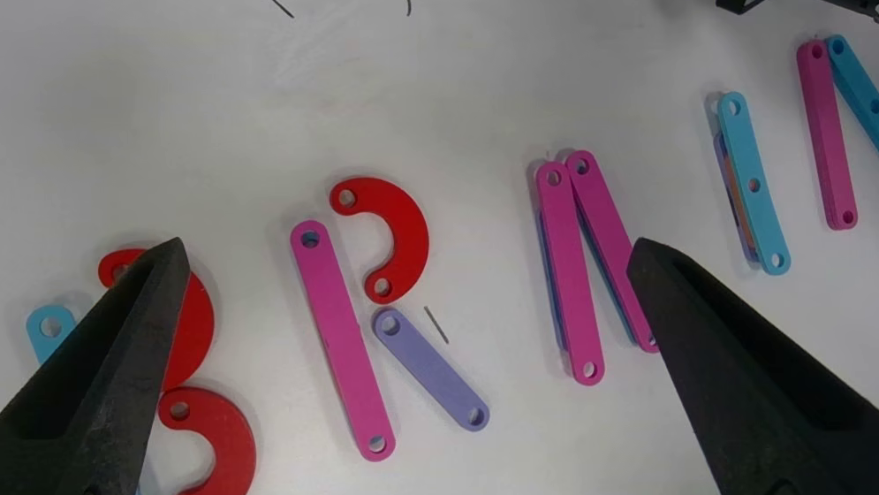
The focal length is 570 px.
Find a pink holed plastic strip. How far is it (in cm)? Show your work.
Position in the image: (332, 310)
Edge pixels: (303, 222), (381, 459)
Apparent size = sqrt((381 - 303)^2 + (459 - 222)^2) = 250 px
Real size: about 13.2 cm
Distance from the camera = focal length * real size / apparent size = 570 * 13.2 / 250 = 30.1 cm
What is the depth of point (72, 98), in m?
0.27
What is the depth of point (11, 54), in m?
0.27
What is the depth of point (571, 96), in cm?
33.8
